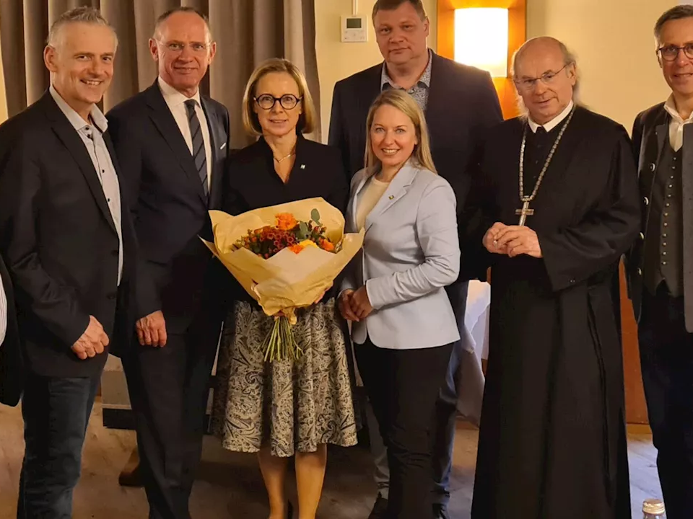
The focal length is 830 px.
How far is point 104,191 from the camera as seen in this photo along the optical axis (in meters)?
2.26

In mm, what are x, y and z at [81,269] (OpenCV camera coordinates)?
(-723, 29, 2232)

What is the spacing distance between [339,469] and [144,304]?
1.41 metres

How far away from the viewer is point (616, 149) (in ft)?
7.93

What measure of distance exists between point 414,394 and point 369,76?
1175mm

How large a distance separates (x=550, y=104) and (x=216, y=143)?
1.02 meters

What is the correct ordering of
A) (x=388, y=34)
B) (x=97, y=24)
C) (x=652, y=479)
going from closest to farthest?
(x=97, y=24), (x=388, y=34), (x=652, y=479)

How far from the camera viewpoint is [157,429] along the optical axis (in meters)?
2.56

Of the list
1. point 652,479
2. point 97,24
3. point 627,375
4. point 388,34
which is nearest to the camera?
point 97,24

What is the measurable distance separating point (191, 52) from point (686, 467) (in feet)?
6.32

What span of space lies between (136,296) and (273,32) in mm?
2149

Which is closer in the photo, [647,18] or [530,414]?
[530,414]

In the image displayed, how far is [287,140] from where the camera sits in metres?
2.60

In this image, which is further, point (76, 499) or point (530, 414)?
point (76, 499)

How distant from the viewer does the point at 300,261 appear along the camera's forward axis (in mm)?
2321

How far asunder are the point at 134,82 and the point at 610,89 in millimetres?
2404

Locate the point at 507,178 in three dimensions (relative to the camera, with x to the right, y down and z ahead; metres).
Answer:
(0.48, -0.24, 2.51)

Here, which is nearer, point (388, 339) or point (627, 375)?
point (388, 339)

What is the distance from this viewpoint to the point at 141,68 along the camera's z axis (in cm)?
424

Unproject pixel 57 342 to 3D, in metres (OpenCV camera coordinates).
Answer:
(-0.78, 0.23, 2.20)

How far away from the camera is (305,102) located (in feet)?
8.56

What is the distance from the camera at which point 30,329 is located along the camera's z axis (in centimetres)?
220

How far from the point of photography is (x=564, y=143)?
2.42 meters
